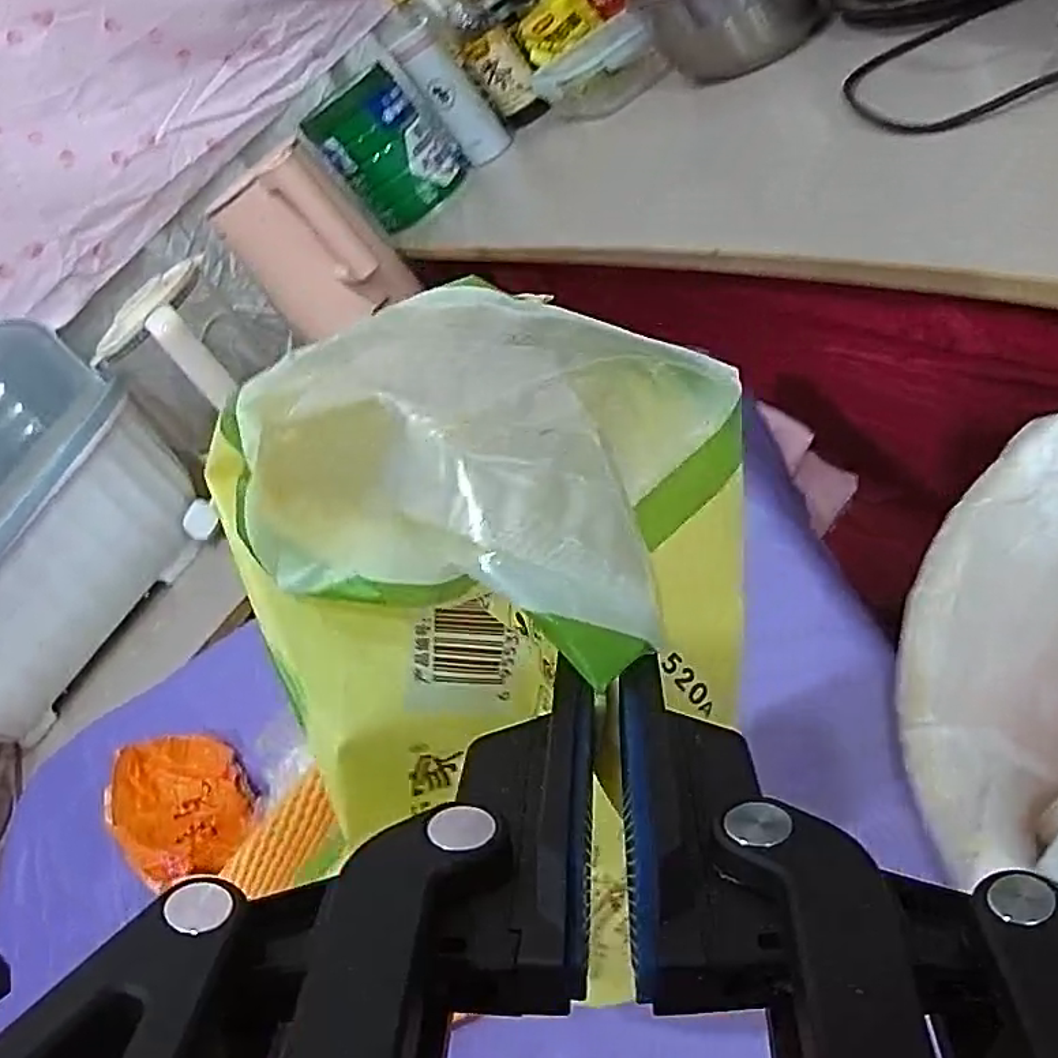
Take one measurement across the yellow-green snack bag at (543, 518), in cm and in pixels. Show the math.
Actual size ≈ 8.5 cm
Endpoints: (255, 612), (740, 455)
Apparent size = √((740 − 255)² + (612 − 455)²) = 510 px
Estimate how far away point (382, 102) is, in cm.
90.6
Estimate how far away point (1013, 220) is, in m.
0.40
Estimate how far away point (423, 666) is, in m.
0.13
